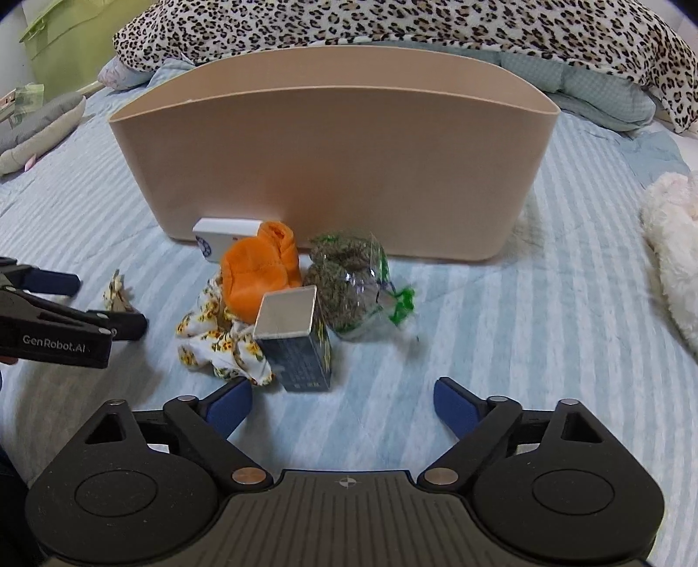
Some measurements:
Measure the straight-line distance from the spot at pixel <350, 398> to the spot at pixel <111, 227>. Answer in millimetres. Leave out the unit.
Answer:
279
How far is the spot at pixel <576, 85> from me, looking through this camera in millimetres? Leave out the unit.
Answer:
431
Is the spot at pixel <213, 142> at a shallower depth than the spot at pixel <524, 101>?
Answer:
yes
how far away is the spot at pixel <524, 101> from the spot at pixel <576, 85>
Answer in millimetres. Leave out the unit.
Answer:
525
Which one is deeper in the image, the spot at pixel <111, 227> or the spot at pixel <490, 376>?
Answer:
spot at pixel <111, 227>
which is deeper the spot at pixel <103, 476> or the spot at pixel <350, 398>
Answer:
spot at pixel <350, 398>
